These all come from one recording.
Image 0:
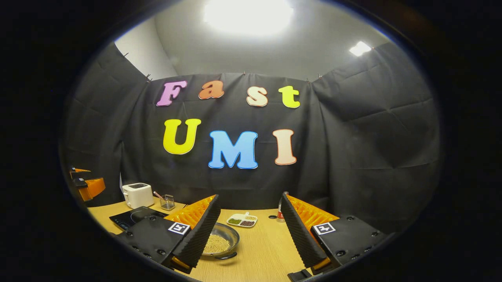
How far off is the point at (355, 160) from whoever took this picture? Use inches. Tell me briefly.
23.1 inches, roughly.
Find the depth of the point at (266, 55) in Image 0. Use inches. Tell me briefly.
About 62.4 inches from the camera.
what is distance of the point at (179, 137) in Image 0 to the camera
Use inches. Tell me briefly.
Somewhere near 35.3 inches.
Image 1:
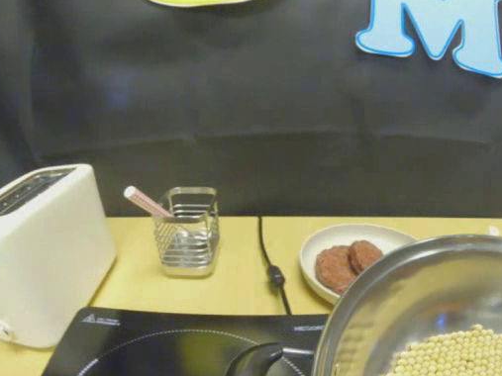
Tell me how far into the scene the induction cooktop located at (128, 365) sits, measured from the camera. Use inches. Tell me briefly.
8.7 inches.
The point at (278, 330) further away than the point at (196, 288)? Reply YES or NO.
NO
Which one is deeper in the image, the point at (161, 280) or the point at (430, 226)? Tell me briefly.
The point at (430, 226), by depth.
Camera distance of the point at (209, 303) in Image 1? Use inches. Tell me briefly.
15.4 inches from the camera.
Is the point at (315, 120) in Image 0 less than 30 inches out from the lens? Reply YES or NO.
NO
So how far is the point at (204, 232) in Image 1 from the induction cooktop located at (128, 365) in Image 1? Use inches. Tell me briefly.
I'd say 9.9 inches.
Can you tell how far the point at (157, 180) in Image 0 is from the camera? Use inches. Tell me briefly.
I'd estimate 31.2 inches.
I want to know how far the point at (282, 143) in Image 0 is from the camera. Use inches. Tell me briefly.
37.2 inches from the camera.
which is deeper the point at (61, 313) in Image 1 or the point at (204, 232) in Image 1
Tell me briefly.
I think the point at (204, 232) in Image 1.
